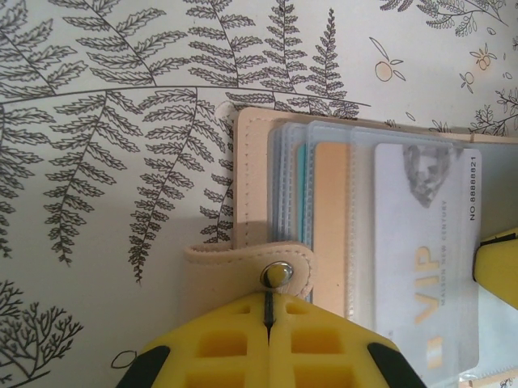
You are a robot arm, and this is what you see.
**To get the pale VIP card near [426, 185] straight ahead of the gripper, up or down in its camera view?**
up

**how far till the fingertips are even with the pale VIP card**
3.3cm

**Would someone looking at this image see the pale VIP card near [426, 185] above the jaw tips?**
yes

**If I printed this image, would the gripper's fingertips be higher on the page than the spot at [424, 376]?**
yes

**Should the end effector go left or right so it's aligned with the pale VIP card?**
right

